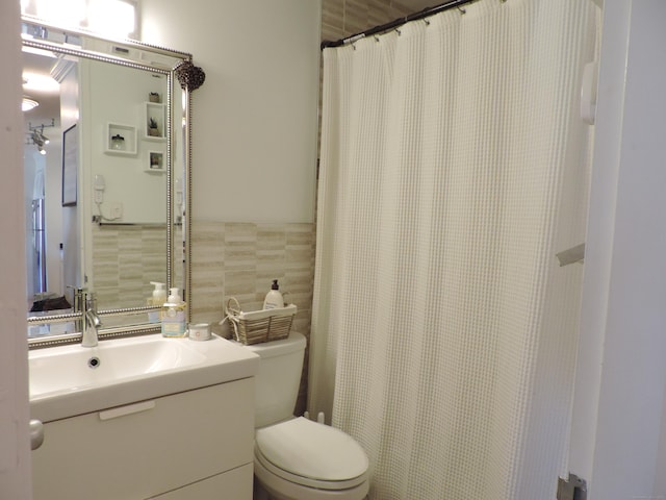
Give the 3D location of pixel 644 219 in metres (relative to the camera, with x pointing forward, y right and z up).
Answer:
(0.48, 0.35, 0.03)

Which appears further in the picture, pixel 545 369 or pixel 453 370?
pixel 453 370

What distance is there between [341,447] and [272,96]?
5.02 feet

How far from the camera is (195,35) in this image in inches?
67.8

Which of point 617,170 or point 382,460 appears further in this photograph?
point 382,460

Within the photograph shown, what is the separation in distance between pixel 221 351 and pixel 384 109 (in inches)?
45.4

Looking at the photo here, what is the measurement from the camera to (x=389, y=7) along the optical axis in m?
2.38

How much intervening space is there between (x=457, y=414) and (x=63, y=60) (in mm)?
1835

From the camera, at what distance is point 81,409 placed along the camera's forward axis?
1096 mm

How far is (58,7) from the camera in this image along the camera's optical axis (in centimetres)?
143

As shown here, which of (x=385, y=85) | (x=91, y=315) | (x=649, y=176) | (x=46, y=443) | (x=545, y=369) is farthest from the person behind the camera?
(x=385, y=85)

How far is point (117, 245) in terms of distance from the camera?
1607mm

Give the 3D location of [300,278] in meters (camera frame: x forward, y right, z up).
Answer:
(2.16, -0.16, -0.14)

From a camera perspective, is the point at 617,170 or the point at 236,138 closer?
the point at 617,170

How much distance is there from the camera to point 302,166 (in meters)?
2.12

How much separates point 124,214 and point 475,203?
4.21ft

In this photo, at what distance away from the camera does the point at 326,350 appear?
83.1 inches

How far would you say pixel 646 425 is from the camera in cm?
50

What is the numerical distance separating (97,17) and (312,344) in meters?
1.60

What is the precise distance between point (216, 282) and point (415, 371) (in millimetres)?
906

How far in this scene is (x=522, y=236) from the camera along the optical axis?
1.33m

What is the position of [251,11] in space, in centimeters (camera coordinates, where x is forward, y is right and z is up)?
(187, -36, 104)

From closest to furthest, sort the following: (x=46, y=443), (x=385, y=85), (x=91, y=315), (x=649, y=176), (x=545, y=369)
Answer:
(x=649, y=176)
(x=46, y=443)
(x=545, y=369)
(x=91, y=315)
(x=385, y=85)
